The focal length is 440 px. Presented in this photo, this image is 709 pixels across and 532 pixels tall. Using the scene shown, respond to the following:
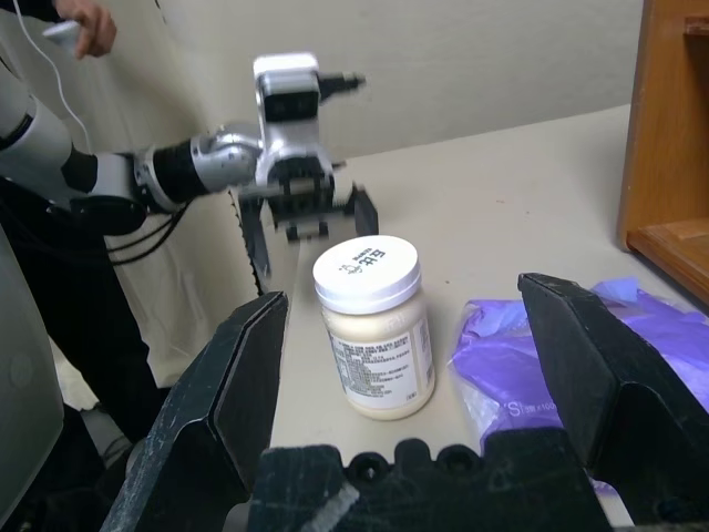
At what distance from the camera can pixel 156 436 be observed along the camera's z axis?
0.065m

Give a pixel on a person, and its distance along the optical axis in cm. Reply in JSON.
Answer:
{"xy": [89, 22], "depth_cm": 59.9}

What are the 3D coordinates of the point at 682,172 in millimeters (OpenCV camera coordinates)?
(232, -63, 303)

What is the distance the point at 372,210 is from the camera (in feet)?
1.109

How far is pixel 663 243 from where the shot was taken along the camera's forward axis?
0.988ft

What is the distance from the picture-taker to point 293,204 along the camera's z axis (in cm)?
33.0

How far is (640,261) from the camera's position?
0.328m

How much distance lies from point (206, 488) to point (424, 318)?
0.173m

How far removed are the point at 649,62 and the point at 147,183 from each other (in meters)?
0.405

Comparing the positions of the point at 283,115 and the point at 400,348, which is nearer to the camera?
the point at 400,348

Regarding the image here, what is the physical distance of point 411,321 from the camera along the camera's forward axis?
0.219m

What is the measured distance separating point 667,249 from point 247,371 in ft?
1.052

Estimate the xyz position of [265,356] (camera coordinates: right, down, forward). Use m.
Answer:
(-0.018, 0.019, 0.087)

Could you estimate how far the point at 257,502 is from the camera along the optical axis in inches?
2.25

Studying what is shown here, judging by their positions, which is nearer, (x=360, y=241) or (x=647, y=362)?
(x=647, y=362)

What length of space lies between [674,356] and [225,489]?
200mm

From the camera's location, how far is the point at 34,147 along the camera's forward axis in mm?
335

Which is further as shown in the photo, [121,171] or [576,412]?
[121,171]
